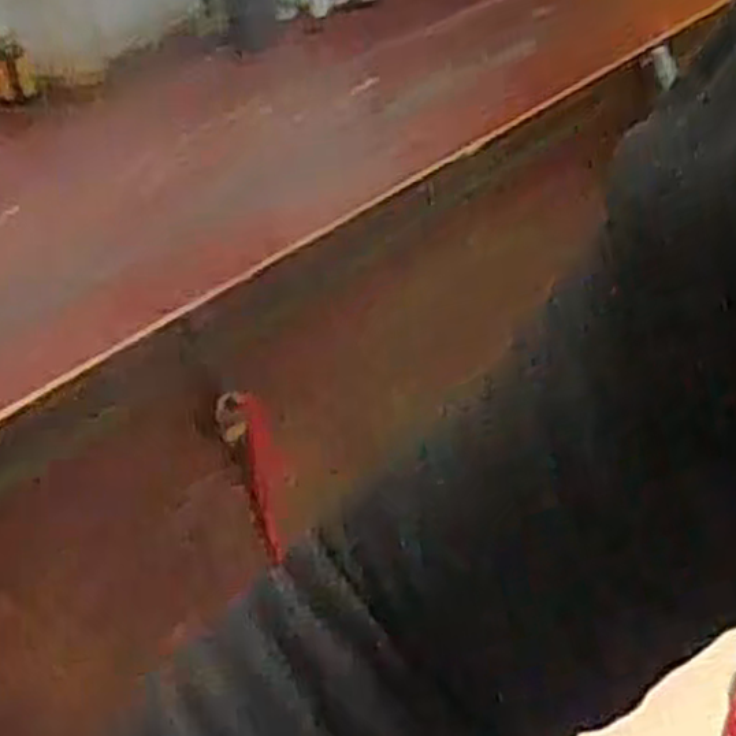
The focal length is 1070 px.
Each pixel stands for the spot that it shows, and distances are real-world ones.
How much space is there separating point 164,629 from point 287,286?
1.042ft

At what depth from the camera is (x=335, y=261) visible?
98.7 centimetres

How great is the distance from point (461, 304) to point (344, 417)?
0.558 ft

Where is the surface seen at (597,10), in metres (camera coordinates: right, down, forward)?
(0.329, -0.514, 1.510)

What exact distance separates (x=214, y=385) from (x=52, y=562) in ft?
0.639

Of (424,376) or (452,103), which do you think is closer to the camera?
(424,376)

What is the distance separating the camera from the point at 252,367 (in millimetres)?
955

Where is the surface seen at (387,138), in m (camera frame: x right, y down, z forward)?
(0.024, -0.276, 1.287)

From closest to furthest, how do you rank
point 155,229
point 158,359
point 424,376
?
point 158,359 < point 424,376 < point 155,229

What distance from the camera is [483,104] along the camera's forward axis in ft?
4.492

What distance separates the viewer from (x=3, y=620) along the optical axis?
883mm

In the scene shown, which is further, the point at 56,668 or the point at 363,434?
the point at 363,434

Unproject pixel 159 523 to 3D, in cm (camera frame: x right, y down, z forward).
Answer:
(-18.0, 13.4, 94.4)

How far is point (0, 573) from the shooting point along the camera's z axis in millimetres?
881

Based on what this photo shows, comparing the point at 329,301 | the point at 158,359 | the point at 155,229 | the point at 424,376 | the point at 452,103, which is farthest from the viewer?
the point at 452,103

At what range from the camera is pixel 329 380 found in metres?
1.015

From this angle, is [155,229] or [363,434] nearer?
[363,434]

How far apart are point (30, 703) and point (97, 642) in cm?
6.8

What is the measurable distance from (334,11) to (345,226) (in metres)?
0.647

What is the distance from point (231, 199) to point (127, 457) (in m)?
0.406

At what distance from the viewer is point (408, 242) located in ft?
3.397

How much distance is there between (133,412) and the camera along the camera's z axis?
0.895m

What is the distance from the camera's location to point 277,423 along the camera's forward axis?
98.9cm
